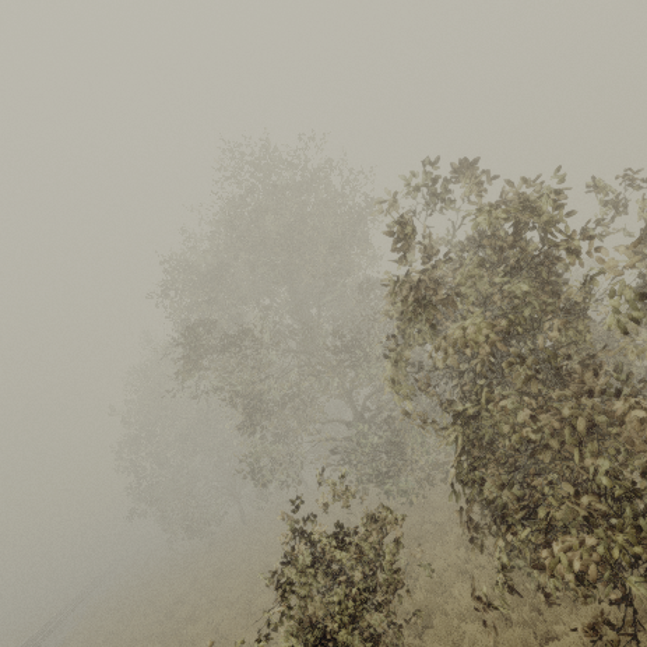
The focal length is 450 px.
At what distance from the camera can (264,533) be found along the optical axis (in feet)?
97.9

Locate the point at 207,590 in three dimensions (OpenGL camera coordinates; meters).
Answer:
(-5.61, -12.67, -23.12)

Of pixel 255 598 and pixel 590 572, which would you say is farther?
pixel 255 598

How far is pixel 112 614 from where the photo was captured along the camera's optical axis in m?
29.3

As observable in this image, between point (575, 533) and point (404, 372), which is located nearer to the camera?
point (575, 533)

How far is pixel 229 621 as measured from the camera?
16464 millimetres

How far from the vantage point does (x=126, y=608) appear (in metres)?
29.8

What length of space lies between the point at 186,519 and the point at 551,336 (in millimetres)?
34878

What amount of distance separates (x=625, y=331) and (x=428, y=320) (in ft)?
7.33

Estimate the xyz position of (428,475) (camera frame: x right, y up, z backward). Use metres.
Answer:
(3.66, -5.21, -16.40)

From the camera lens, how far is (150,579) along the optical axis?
34055mm

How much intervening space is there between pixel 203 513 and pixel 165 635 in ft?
58.6

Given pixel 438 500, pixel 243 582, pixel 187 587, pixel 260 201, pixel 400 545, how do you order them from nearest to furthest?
pixel 400 545 → pixel 438 500 → pixel 260 201 → pixel 243 582 → pixel 187 587

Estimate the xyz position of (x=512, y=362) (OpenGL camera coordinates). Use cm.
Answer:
(217, -42, -526)

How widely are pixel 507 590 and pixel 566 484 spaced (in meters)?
2.10

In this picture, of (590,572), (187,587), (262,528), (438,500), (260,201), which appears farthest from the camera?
(262,528)

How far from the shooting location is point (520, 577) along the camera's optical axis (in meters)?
10.3

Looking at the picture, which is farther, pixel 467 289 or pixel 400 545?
pixel 400 545

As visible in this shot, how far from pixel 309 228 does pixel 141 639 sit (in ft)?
62.5

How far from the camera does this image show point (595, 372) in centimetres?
553
